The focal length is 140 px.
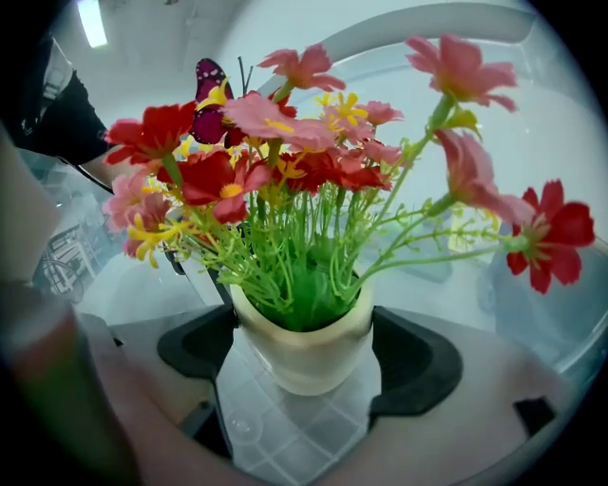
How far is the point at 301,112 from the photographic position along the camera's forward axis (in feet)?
2.135

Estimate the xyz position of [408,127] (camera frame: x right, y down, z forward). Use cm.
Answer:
(37.6, -38.3, 35.6)

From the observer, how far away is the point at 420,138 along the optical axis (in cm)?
34.3

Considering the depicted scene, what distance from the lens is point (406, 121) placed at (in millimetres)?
353

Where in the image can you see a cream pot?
[304,354]

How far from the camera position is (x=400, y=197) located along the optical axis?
1.545 ft

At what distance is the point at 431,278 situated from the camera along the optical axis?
19.7 cm

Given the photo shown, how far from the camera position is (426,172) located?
0.374 metres

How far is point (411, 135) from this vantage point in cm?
36.1

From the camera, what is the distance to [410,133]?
36.0cm
